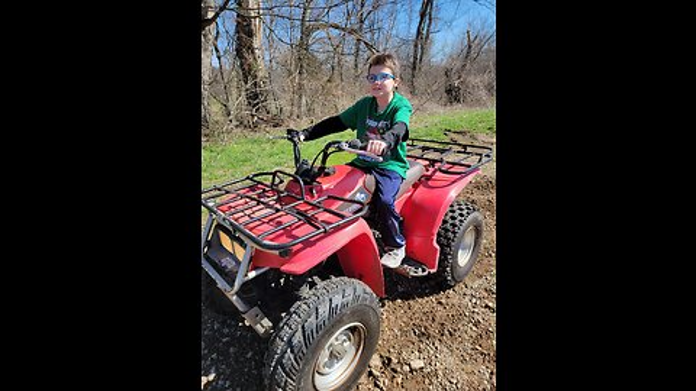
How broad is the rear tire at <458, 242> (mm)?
245 millimeters

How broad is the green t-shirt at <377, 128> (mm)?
324 millimeters

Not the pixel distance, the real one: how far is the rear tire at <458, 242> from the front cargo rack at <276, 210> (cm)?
112.2 centimeters

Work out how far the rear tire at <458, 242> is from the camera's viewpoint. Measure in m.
2.427 meters

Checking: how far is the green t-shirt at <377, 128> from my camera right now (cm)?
225.5 centimeters

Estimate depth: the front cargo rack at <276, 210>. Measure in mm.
1823 millimeters

